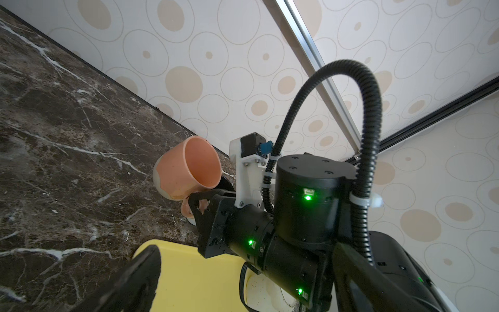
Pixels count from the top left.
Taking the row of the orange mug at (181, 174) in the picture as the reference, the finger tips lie below it.
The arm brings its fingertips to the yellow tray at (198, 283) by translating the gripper 10 cm to the left, 28 cm down and 15 cm forward.
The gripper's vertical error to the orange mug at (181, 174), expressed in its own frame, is 5 cm down.
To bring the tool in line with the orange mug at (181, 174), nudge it left.
